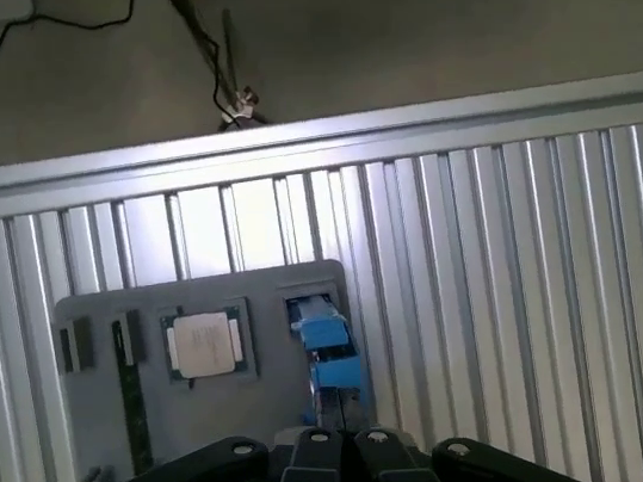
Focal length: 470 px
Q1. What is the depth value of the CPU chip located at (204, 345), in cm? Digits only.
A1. 30.9

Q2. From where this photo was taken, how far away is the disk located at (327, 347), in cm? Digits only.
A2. 17.6

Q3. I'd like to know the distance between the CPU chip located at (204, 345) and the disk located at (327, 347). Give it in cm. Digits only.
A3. 15.8

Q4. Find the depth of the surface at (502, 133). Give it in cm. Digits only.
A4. 34.8

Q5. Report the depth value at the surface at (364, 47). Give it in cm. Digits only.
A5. 118.2

